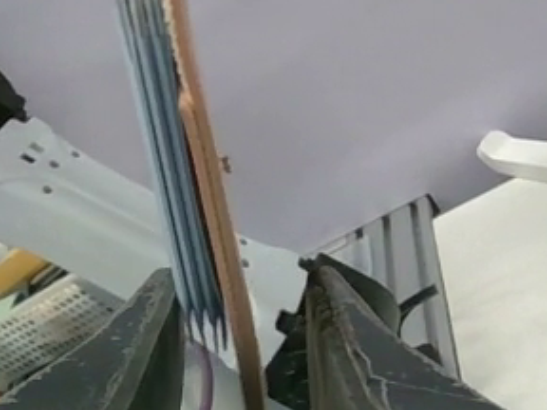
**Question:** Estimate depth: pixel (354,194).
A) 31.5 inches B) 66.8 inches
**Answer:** A)

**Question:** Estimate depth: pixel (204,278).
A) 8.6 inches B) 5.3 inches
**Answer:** B)

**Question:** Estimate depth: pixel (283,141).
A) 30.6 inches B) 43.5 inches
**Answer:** A)

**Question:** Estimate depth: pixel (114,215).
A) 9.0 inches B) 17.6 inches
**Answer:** B)

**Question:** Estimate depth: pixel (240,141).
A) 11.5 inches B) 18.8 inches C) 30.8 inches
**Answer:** C)

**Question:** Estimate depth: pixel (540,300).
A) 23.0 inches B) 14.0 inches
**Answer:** A)

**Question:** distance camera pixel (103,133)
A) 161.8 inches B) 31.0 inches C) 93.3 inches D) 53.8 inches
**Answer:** B)

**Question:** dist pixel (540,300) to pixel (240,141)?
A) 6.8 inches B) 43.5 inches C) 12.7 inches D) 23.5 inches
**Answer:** C)

